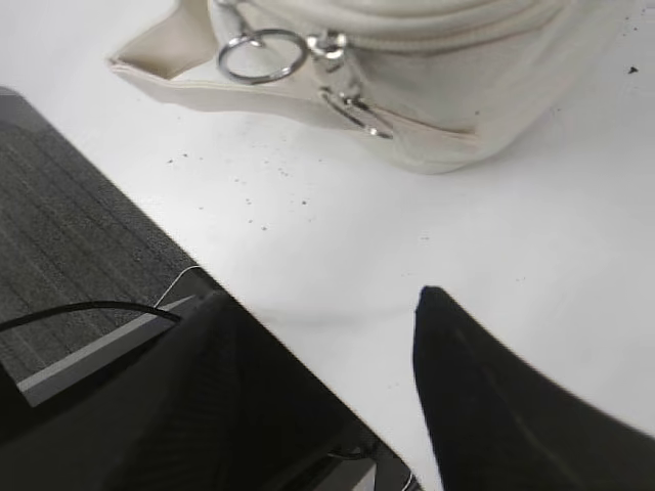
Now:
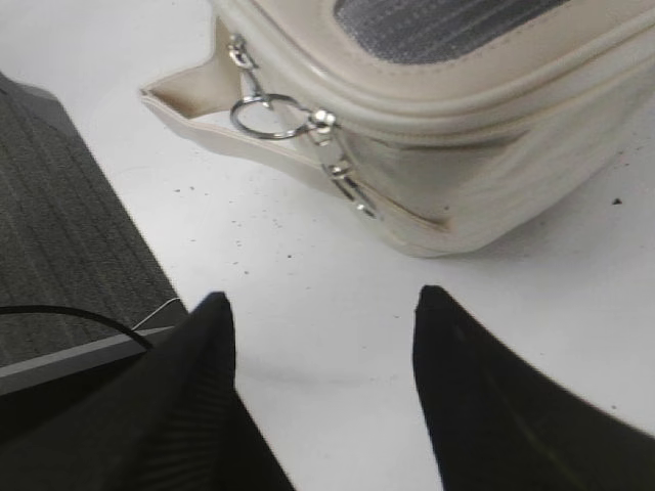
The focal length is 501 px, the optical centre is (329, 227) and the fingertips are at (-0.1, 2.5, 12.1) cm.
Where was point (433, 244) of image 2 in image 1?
[456, 158]
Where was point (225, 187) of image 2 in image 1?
[220, 146]
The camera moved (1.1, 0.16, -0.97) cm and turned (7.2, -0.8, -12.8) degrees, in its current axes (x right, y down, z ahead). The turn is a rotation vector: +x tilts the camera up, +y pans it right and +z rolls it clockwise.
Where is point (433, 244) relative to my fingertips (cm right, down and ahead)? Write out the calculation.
Match in image 1: (456, 158)
Lens distortion: small
With the camera's turn undone = (456, 158) rotated by (-7.2, 0.8, 12.8) degrees = (468, 251)
Disparity in x = 468 - 433 = 35 px
Pixels from centre = 468 - 329 = 139 px
Depth = (focal length · move right - pixels from centre · move ahead) / disparity = (501 · 1.1 - 139 · (-0.97)) / 35 = (551.1 - (-134.83)) / 35 = 685.93 / 35 = 19.6 cm
Right of the camera = (x - centre x) · depth / focal length = (433 - 329) · 19.6 / 501 = 4.1 cm
Down from the camera = (y - centre y) · depth / focal length = (244 - 227) · 19.6 / 501 = 0.7 cm
From the fingertips = (right, down, depth) - fingertips = (4.1, 0.7, 19.6) - (-0.1, 2.5, 12.1) = (4.2, -1.8, 7.5) cm
Between the fingers? no
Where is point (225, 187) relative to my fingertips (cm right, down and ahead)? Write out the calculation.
Match in image 1: (220, 146)
Lens distortion: small
With the camera's turn undone = (220, 146) rotated by (-7.2, 0.8, 12.8) degrees = (242, 188)
Disparity in x = 242 - 225 = 17 px
Pixels from centre = 242 - 329 = -87 px
Depth = (focal length · move right - pixels from centre · move ahead) / disparity = (501 · 1.1 - (-87) · (-0.97)) / 17 = (551.1 - 84.39) / 17 = 466.71 / 17 = 27.5 cm
Right of the camera = (x - centre x) · depth / focal length = (225 - 329) · 27.5 / 501 = -5.7 cm
Down from the camera = (y - centre y) · depth / focal length = (187 - 227) · 27.5 / 501 = -2.2 cm
From the fingertips = (right, down, depth) - fingertips = (-5.7, -2.2, 27.5) - (-0.1, 2.5, 12.1) = (-5.6, -4.7, 15.4) cm
Between the fingers? no
